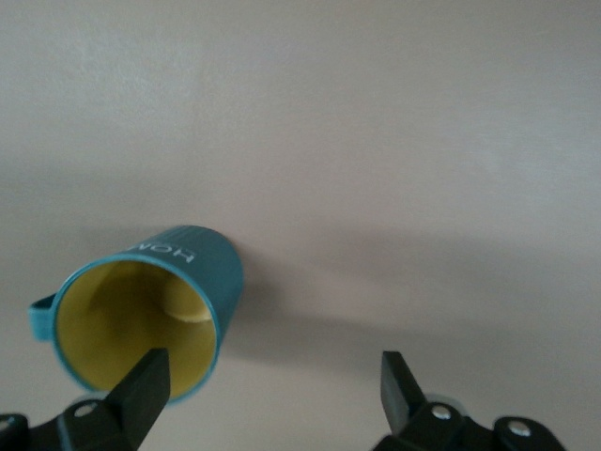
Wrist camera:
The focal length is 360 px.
**Question:** Tell me the distance from the camera to the surface at [74, 72].
Options: 125 cm | 24 cm | 42 cm | 72 cm
**Answer:** 24 cm

**Question:** Is the surface at [399, 379] less than 6.3 cm from the camera?
Options: No | Yes
**Answer:** No

**Question:** is the camera less than 12 cm away from the surface at [556, 224]
Options: Yes | No
**Answer:** No

**Question:** distance from camera to the surface at [446, 125]?
Options: 13 cm | 25 cm
**Answer:** 25 cm

**Question:** Camera-to-surface at [422, 147] range?
Options: 25 cm | 61 cm | 39 cm | 96 cm
**Answer:** 25 cm

